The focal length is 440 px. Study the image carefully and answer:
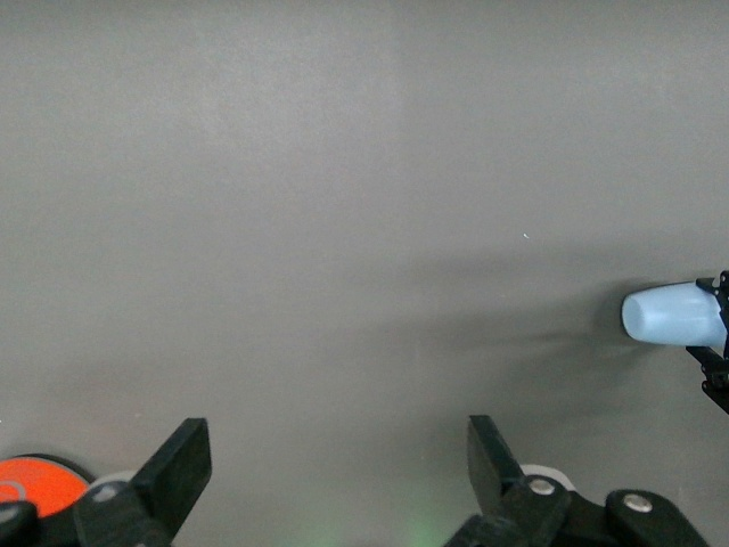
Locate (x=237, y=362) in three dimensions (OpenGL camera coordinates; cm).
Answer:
(-16.8, -10.9, -56.8)

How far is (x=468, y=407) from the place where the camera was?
1.912 feet

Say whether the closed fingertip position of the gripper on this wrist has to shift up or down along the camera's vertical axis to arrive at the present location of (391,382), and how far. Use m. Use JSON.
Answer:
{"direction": "down", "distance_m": 0.073}

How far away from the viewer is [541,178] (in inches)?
20.04

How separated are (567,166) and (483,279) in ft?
0.529

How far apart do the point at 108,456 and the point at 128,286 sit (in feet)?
0.825

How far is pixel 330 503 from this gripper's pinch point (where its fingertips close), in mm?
526

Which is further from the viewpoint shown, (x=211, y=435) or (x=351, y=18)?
(x=211, y=435)

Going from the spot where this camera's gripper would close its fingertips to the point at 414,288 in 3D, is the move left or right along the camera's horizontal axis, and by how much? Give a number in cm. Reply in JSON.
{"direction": "right", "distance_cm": 6.7}

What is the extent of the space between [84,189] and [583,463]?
0.730 m

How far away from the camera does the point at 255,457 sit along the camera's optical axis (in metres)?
0.604

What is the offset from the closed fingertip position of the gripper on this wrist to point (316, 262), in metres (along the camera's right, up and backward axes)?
(-0.052, 0.081, -0.370)

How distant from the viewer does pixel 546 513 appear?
3.80 inches

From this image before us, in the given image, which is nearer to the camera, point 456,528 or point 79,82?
point 79,82

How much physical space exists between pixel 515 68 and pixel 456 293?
26.1 cm

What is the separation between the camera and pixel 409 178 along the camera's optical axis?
0.509 m

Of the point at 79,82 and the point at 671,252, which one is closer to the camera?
the point at 79,82

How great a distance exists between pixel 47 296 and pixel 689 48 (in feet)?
2.626

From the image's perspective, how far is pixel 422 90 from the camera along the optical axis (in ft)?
1.591

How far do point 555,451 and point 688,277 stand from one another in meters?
0.282

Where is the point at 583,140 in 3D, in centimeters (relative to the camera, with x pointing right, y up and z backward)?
(24.5, 15.6, -49.8)

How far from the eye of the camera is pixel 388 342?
0.560m

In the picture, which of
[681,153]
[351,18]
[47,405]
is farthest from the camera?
[47,405]

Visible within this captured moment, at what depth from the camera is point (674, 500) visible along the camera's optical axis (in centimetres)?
61.9

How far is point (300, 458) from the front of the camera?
0.604 m

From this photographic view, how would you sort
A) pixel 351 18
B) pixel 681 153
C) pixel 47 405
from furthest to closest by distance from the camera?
pixel 47 405 → pixel 681 153 → pixel 351 18

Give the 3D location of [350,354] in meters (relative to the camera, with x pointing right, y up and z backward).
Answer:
(-0.023, -0.098, -0.565)
